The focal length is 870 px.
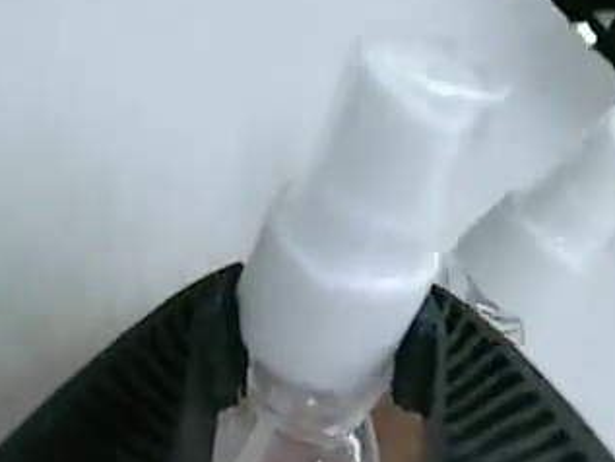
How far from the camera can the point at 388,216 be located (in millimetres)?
112

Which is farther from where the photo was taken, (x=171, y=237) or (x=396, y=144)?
(x=171, y=237)

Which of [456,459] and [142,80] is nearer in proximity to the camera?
[456,459]

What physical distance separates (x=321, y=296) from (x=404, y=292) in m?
0.012

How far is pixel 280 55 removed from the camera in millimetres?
377

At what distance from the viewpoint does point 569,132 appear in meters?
0.430

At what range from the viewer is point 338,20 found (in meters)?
0.408

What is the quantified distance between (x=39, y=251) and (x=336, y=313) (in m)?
0.179

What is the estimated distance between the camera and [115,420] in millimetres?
101

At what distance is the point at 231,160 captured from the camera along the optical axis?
331 mm

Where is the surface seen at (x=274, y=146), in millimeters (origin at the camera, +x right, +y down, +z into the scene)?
(-13, -33, 344)

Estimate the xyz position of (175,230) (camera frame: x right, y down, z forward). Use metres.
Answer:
(-0.045, 0.000, 0.302)

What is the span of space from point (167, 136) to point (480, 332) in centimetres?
22.2

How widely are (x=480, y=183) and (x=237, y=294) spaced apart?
0.265 metres

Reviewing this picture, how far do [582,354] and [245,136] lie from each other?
0.159m

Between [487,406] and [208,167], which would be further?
[208,167]

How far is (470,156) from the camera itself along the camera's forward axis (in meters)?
0.390

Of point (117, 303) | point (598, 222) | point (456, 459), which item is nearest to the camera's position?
point (456, 459)

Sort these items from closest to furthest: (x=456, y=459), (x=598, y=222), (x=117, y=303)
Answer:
(x=456, y=459) → (x=598, y=222) → (x=117, y=303)

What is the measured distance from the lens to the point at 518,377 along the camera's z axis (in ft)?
0.370

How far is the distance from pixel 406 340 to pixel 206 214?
191 mm

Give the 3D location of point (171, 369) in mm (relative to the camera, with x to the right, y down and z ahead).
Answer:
(-17, 17, 111)

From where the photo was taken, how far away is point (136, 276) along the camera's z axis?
0.937ft
